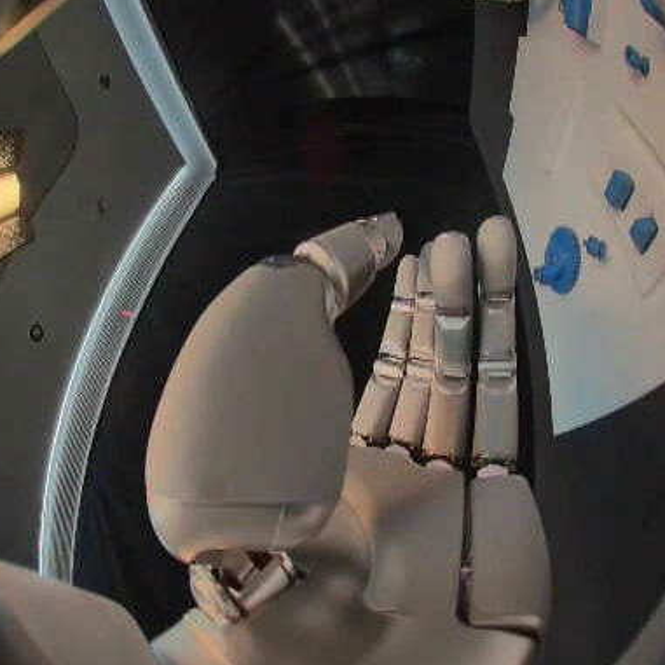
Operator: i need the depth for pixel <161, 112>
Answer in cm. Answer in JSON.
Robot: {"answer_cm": 102.1}
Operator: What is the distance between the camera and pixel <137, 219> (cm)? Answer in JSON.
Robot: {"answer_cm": 108.6}
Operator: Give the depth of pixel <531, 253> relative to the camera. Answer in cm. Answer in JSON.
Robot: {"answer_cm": 27.1}
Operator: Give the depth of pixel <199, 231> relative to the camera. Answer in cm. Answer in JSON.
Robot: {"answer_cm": 131.1}
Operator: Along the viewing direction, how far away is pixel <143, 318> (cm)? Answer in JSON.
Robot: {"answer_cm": 119.9}
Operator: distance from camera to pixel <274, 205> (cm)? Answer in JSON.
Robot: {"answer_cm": 112.4}
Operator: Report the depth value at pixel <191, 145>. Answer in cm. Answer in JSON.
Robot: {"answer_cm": 130.8}
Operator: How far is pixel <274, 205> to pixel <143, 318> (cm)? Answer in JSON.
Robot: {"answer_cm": 100.5}
